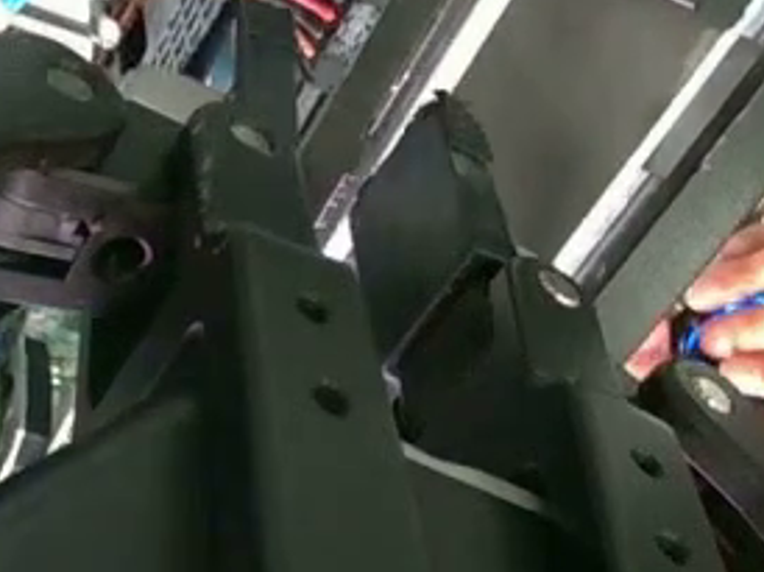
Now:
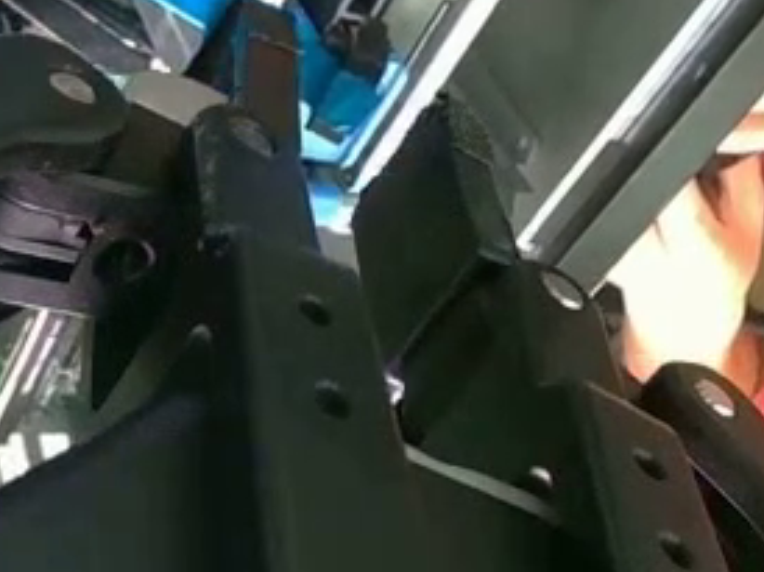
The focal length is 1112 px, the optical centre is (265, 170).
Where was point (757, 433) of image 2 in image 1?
on the gripper
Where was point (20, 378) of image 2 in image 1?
out of view
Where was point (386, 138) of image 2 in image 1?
hidden
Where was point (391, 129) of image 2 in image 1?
hidden
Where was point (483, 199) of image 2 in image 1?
on the gripper
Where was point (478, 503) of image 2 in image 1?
on the gripper
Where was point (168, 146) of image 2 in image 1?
on the gripper
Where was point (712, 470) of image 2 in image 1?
on the gripper
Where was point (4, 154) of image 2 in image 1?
on the gripper
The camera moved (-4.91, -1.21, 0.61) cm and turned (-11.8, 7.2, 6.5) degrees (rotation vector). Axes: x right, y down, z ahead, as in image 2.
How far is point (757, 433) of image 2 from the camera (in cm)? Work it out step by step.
Same point in image 1: it moves with the camera, so can't triangulate
Depth by eye ≈ 11.2 cm
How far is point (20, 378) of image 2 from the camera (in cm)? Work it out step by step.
Same point in image 1: out of view, so can't triangulate
Depth by eye ≈ 35.8 cm
